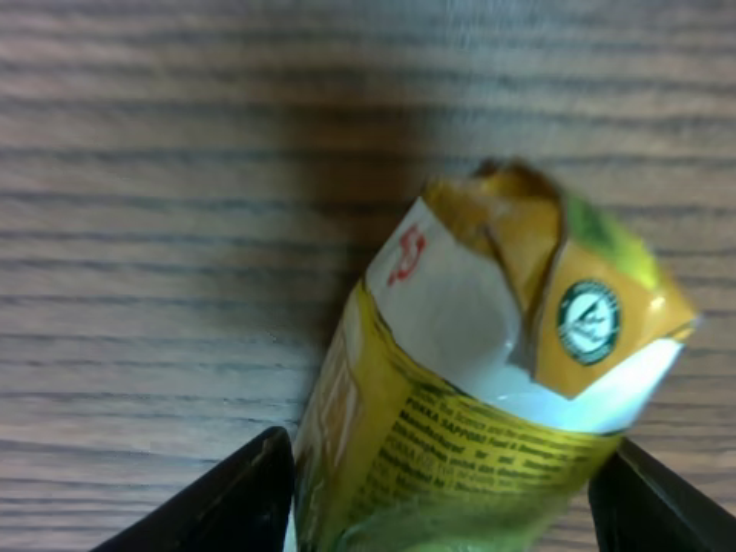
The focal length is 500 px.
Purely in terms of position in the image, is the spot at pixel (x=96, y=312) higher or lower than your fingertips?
Higher
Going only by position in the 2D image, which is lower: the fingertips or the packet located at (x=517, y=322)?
The fingertips
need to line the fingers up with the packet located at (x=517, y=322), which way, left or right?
Right
